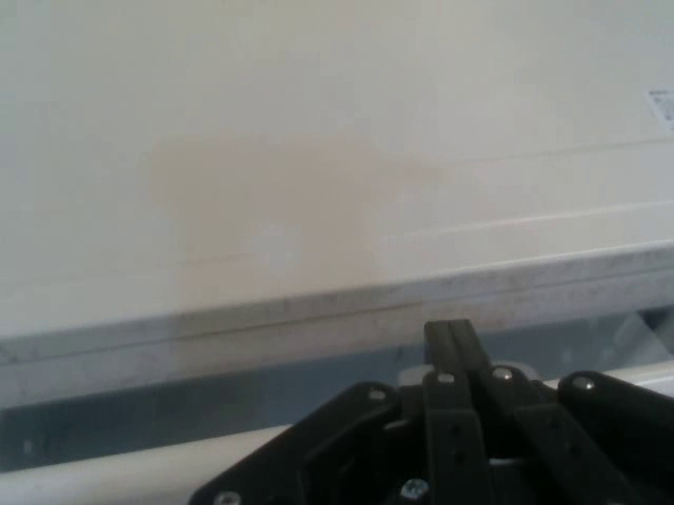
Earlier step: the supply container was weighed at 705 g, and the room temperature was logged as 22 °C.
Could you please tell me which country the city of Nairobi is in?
Nairobi is in Kenya.
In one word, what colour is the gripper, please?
Black
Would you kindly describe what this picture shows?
A gripper is held in front of a large, pale, smooth panel with a faint brownish patch on it and a darker strip below its edge.
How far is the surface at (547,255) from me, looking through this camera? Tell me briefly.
Somewhere near 0.241 m.
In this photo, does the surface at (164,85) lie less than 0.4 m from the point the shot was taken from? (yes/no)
yes
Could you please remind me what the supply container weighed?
705 g
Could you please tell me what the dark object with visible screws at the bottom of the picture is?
A robot gripper
